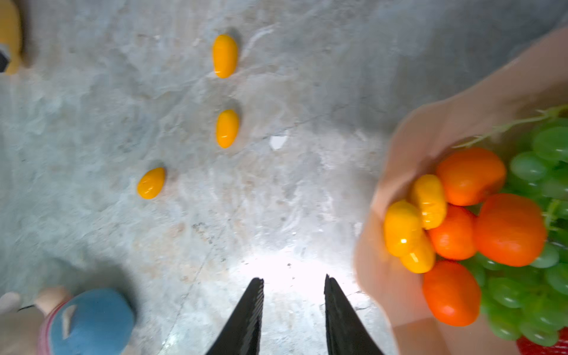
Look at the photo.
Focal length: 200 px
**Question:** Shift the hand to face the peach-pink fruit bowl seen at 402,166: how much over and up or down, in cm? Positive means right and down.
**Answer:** [8.3, -2.8]

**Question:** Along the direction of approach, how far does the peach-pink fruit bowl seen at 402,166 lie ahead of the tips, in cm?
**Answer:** 7.3

